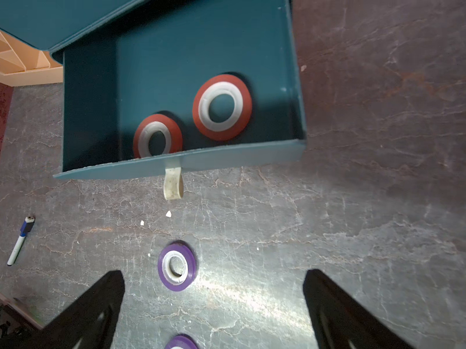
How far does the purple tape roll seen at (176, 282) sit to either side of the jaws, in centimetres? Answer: Maybe 4.6 centimetres to the left.
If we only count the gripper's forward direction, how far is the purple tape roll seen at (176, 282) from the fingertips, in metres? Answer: Estimated 0.105 metres.
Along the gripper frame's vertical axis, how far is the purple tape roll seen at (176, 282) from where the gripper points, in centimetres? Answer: Move 14.8 centimetres down.
